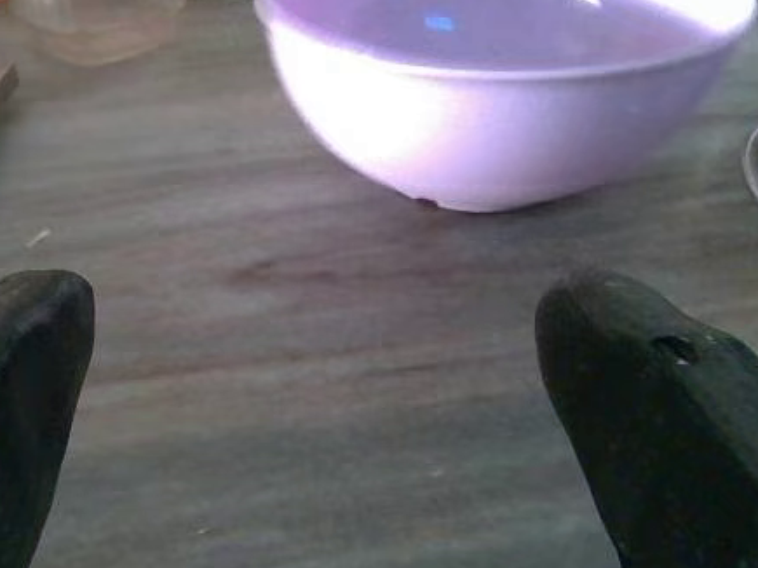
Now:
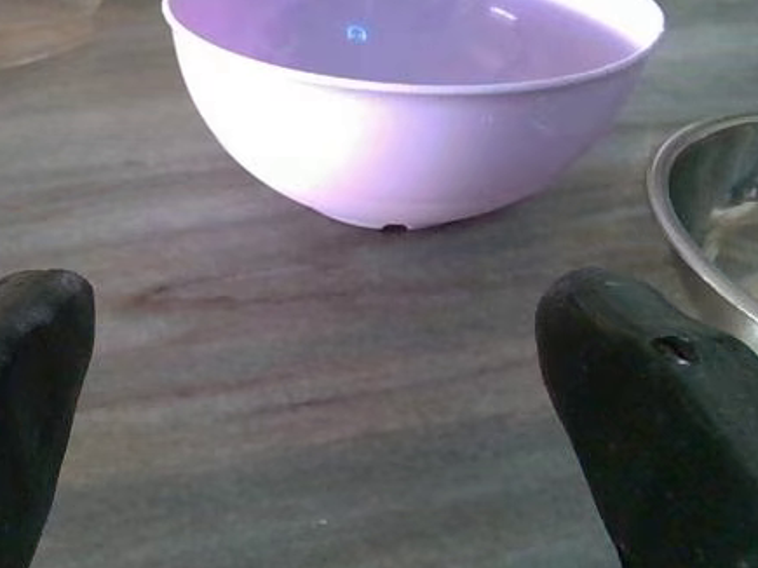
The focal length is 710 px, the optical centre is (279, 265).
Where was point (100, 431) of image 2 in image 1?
[221, 388]
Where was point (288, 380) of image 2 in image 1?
[393, 347]
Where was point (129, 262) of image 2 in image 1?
[233, 240]
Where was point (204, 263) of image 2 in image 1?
[304, 242]
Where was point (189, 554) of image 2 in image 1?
[312, 499]
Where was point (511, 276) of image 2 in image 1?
[603, 256]
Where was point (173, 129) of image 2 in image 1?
[263, 120]
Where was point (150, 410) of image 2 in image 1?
[265, 371]
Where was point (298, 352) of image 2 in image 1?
[401, 323]
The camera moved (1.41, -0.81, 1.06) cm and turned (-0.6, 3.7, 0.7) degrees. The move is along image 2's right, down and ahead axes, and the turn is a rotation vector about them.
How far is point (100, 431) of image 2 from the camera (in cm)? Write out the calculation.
Same point in image 1: (221, 388)
Lens distortion: small
Corrected for the turn = (221, 388) rotated by (0.6, -3.7, -0.7) degrees = (176, 382)
Parallax in x = 176 - 100 = 76 px
Pixels from centre = 176 - 279 = -103 px
Depth = (focal length * move right - pixels from centre * move ahead) / parallax = (710 * 1.41 - (-103) * 1.06) / 76 = (1001.1 - (-109.18)) / 76 = 1110.28 / 76 = 14.6 cm
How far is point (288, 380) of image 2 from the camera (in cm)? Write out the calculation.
Same point in image 1: (393, 347)
Lens distortion: small
Corrected for the turn = (393, 347) rotated by (0.6, -3.7, -0.7) degrees = (347, 338)
Parallax in x = 347 - 288 = 59 px
Pixels from centre = 347 - 279 = 68 px
Depth = (focal length * move right - pixels from centre * move ahead) / parallax = (710 * 1.41 - 68 * 1.06) / 59 = (1001.1 - 72.08) / 59 = 929.02 / 59 = 15.7 cm
